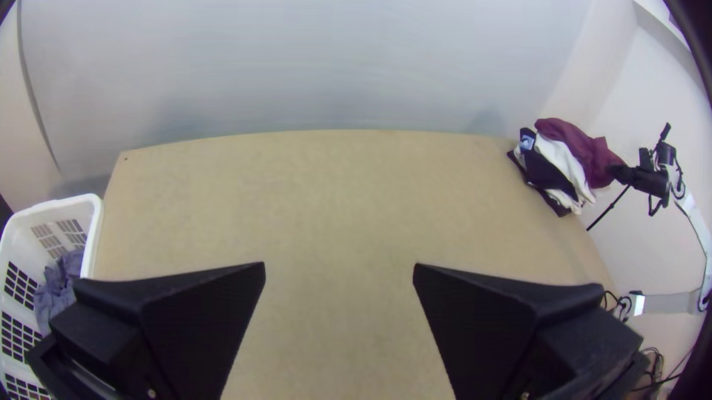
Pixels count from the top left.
depth from camera for the point at (162,24)
Report lengths in inches. Roughly is fine. Approximately 13 inches
depth from camera for the point at (334,175)
Report lengths in inches. Roughly is fine. Approximately 18 inches
depth from camera for the point at (265,69)
Report lengths in inches. Roughly is fine. Approximately 20 inches
